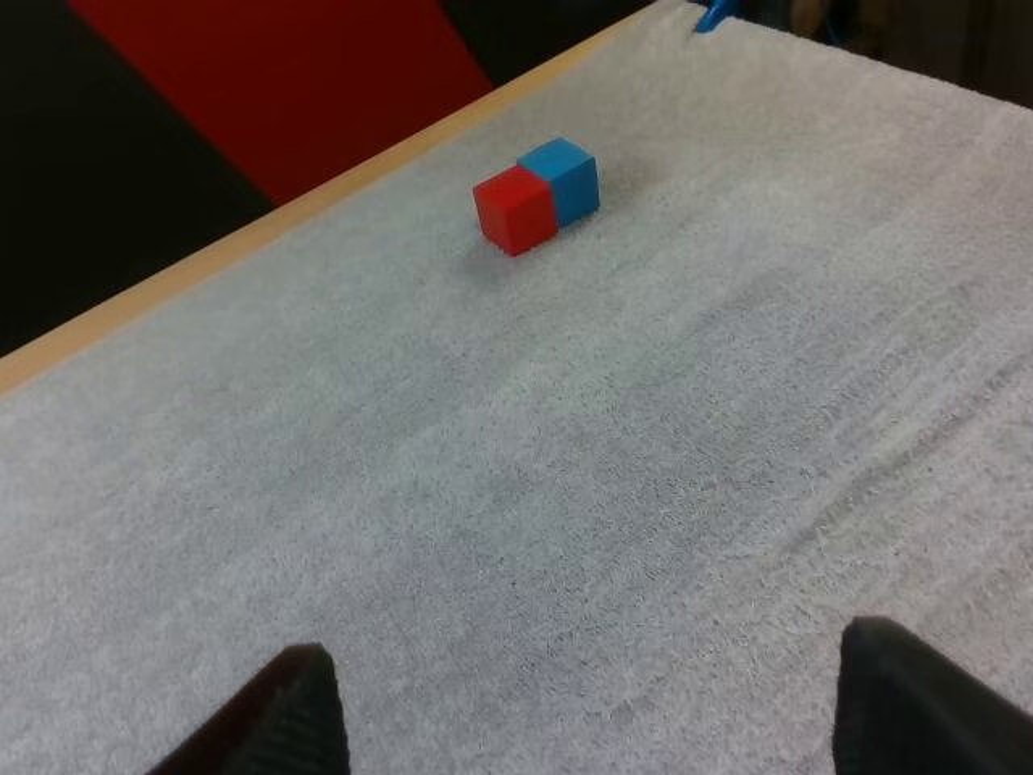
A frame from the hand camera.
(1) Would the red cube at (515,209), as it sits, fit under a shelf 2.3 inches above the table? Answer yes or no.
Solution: yes
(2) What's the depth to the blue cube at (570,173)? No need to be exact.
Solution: 26 inches
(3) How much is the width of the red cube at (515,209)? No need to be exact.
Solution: 2 inches
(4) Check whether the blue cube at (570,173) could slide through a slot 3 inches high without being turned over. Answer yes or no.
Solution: yes
